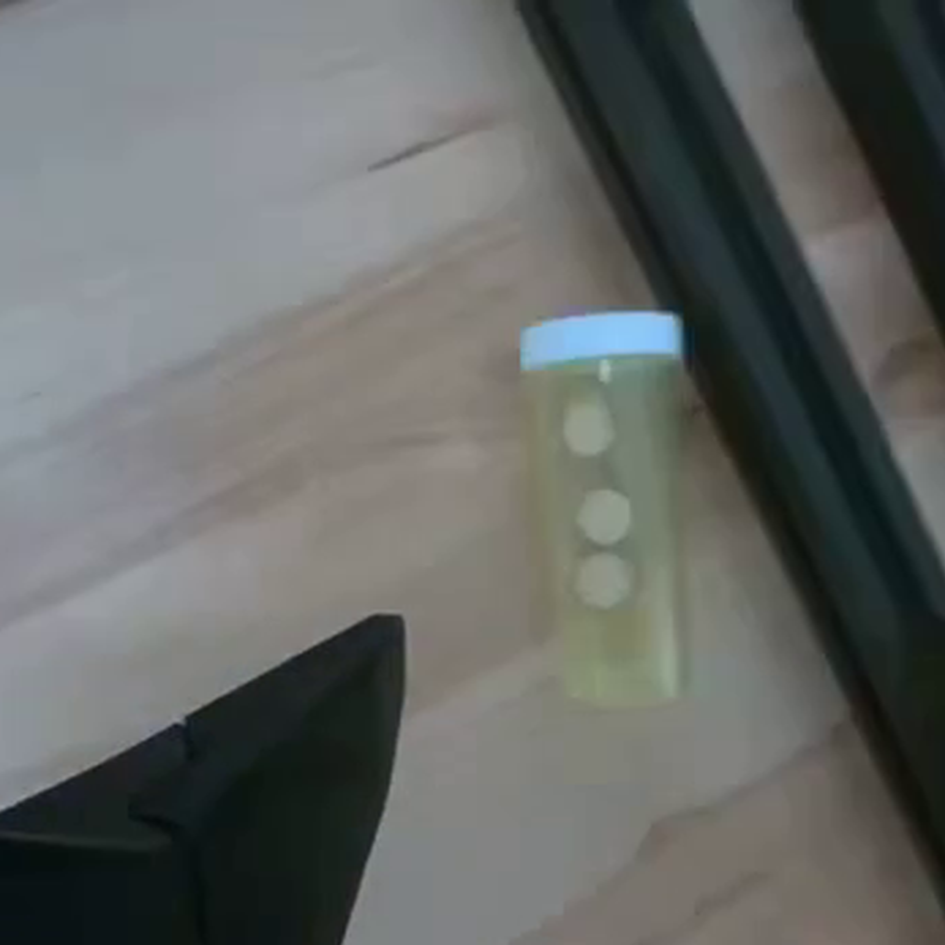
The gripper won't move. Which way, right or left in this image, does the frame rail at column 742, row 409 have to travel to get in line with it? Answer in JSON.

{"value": "left"}

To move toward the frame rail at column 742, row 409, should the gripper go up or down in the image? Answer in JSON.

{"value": "up"}

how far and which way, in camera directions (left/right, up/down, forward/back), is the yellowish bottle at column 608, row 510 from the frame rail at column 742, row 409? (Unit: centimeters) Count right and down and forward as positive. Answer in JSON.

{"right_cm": -2.4, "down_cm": 1.8, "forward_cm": 0.2}

